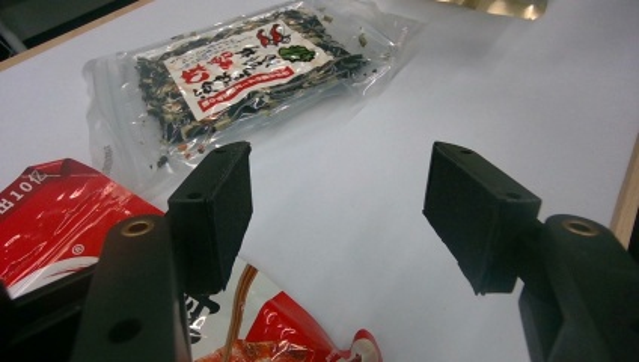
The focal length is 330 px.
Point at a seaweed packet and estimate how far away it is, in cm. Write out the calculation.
Pixel: (187, 91)
Endpoints: (91, 133), (404, 41)
Size in the image = √((404 - 91)² + (133 - 41)²) = 326 px
True size ≈ 26.3 cm
Depth = focal length × true size / size in the image = 330 × 26.3 / 326 = 26.6 cm
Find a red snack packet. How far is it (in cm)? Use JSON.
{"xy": [62, 202], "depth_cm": 17.8}
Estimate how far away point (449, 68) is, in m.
0.275
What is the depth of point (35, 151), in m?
0.247
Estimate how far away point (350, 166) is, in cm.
21.5
